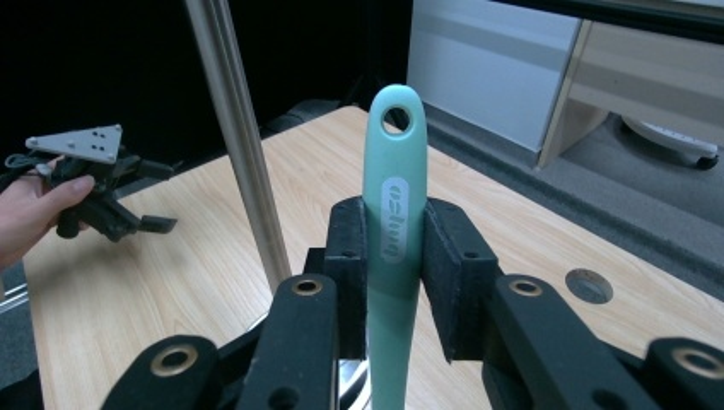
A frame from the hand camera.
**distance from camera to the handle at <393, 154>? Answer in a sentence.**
The handle at <393, 154> has a depth from the camera of 9.4 cm.

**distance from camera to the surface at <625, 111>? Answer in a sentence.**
The surface at <625, 111> has a depth from the camera of 126.0 cm.

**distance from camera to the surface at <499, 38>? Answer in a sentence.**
The surface at <499, 38> has a depth from the camera of 145.1 cm.

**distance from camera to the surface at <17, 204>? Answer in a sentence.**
The surface at <17, 204> has a depth from the camera of 37.6 cm.

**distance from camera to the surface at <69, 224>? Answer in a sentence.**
The surface at <69, 224> has a depth from the camera of 43.9 cm.

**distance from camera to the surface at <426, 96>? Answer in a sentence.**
The surface at <426, 96> has a depth from the camera of 188.1 cm.

